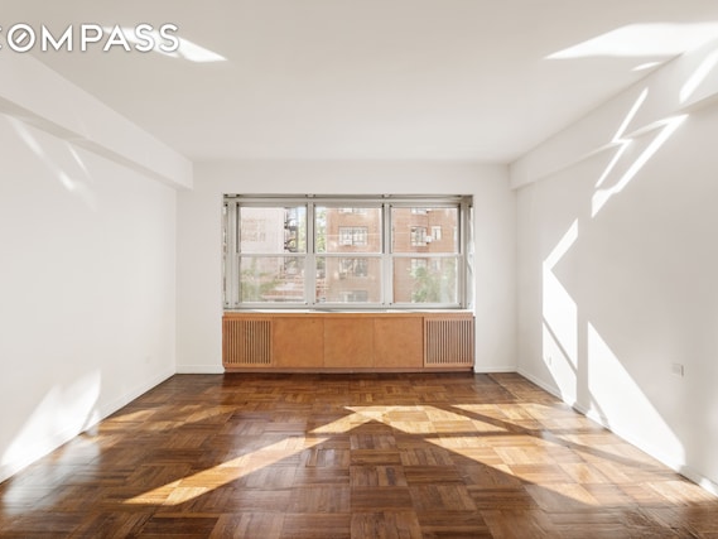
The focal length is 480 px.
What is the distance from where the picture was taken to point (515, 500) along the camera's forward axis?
9.26ft

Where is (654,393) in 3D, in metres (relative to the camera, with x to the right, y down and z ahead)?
(2.09, 0.88, 3.44)

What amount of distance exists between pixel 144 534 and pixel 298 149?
4.10m

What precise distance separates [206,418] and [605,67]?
4.19m

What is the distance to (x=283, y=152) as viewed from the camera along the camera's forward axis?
562 centimetres

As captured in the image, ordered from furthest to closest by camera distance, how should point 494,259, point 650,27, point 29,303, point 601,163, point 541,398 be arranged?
1. point 494,259
2. point 541,398
3. point 601,163
4. point 29,303
5. point 650,27

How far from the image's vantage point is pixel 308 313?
244 inches

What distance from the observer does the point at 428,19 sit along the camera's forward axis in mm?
2592

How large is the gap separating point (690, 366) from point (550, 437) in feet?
3.97

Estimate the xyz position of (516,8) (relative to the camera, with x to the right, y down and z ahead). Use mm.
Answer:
(807, -1336, 2478)

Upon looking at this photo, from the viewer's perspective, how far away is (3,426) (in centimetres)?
309

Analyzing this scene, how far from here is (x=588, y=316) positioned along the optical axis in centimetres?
440

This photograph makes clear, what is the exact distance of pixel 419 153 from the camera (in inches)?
224

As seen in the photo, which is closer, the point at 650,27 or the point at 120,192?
the point at 650,27

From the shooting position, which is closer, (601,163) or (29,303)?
(29,303)

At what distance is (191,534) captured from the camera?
96.2 inches

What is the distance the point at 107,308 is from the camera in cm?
447

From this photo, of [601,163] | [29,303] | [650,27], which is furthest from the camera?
[601,163]

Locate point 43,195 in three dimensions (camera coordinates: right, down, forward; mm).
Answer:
(-2307, -544, 3518)

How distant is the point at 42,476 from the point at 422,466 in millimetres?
2492

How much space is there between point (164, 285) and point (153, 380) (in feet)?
3.71

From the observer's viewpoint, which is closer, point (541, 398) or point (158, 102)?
point (158, 102)

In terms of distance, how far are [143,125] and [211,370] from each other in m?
3.13
